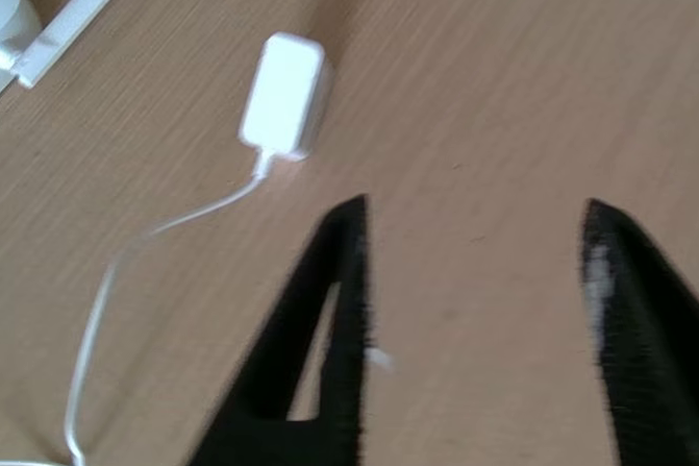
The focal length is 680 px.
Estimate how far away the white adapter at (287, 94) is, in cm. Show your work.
True span ~ 6.4 cm
Endpoints: (271, 154), (304, 38)
Span in pixels = sqrt((304 - 271)**2 + (154 - 38)**2) = 121 px
Depth = focal length * true span / span in pixels = 680 * 6.4 / 121 = 36.0 cm
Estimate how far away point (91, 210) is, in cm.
39.4
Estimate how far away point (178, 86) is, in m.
0.425
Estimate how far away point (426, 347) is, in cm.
38.1
